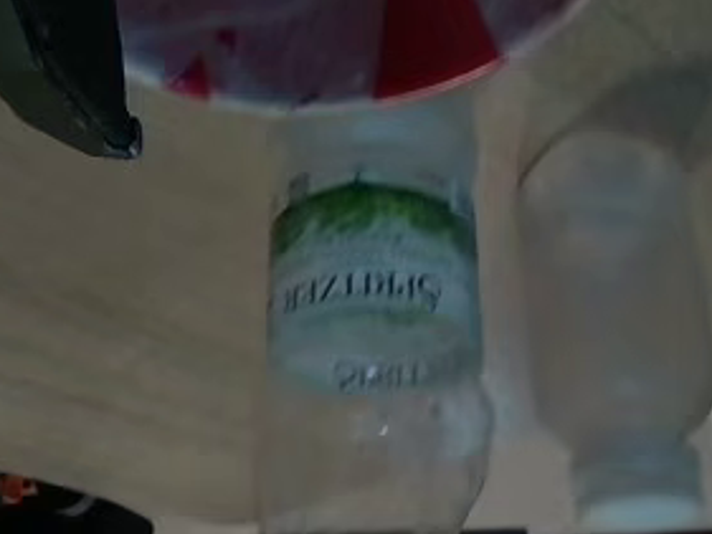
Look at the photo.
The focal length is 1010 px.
Camera-to-surface at (x=325, y=489) range? A rough figure will do.
Answer:
about 26 cm
Which has more distance from the camera: the surface at (x=447, y=127) or the surface at (x=594, y=180)?
Answer:
the surface at (x=594, y=180)
Distance of the surface at (x=171, y=327) from the lens? A rough figure will do.
Answer:
about 46 cm
Give me the range from the camera to the surface at (x=13, y=160). A rough figure will do.
Answer:
about 34 cm
dist the surface at (x=171, y=327) to the surface at (x=606, y=284)? A rough figure will do.
Answer:
about 21 cm
Compute the depth of the surface at (x=690, y=360) in camera coordinates. A rough figure will do.
Answer:
about 32 cm
distance the surface at (x=690, y=360) and the surface at (x=325, y=489)
A rough figure will do.
Answer:
about 13 cm
